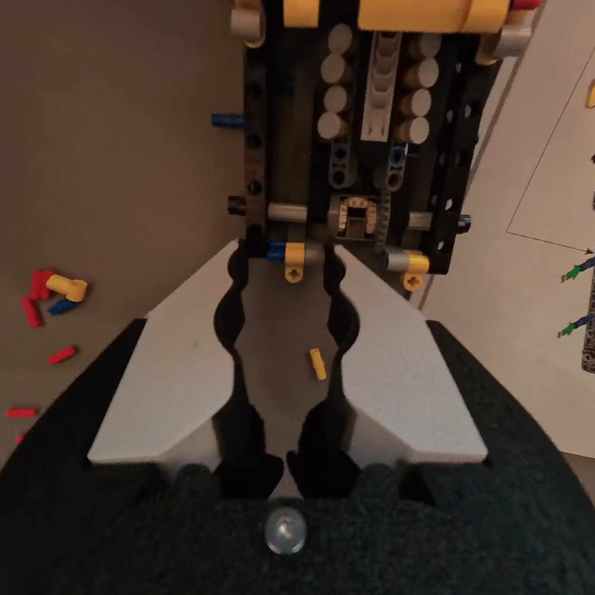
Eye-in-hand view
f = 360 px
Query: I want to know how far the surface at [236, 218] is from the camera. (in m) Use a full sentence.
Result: In this image, the depth of the surface at [236, 218] is roughly 0.158 metres.
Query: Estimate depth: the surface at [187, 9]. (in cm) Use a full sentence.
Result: The surface at [187, 9] lies at roughly 12.9 centimetres from the camera.
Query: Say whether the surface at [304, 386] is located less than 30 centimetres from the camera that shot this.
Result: yep
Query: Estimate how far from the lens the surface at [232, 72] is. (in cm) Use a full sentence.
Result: From the lens, the surface at [232, 72] is about 13.6 centimetres away.
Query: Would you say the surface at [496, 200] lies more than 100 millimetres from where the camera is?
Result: yep
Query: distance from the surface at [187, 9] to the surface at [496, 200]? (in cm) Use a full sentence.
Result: The real-world distance between the surface at [187, 9] and the surface at [496, 200] is approximately 14.6 centimetres.
